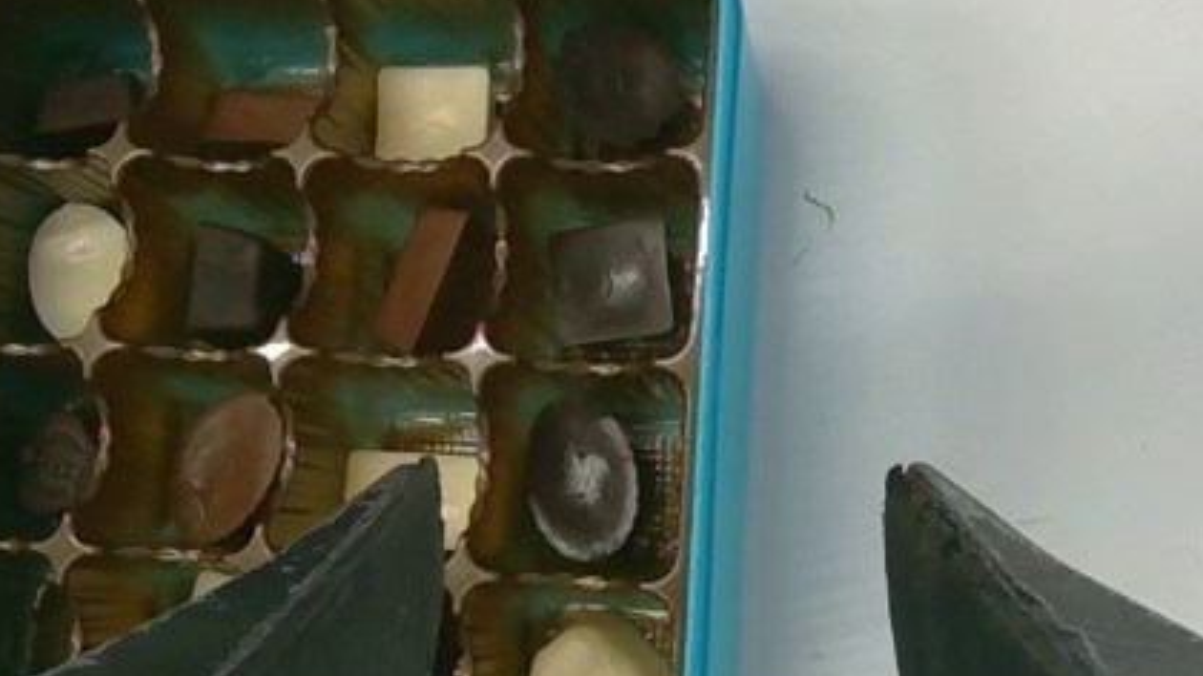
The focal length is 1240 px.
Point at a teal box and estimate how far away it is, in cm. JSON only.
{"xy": [219, 41], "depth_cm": 29.0}
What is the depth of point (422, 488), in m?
0.136
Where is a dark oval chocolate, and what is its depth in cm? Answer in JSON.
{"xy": [582, 459], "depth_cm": 26.0}
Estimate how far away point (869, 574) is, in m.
0.277
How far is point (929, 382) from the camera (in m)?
0.283
